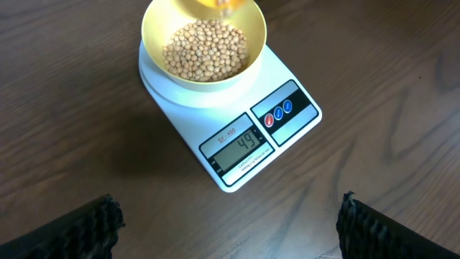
> how much to nudge the hand left or right for the white scale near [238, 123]
Answer in cm. Format: JSON Positive means left.
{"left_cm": -0.8}
> left or right of the gripper, the pale yellow bowl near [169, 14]? Format: JSON
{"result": "left"}
> how far do I still have to push forward to be even with the pale yellow bowl
Answer in cm. Format: JSON
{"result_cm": 20.3}
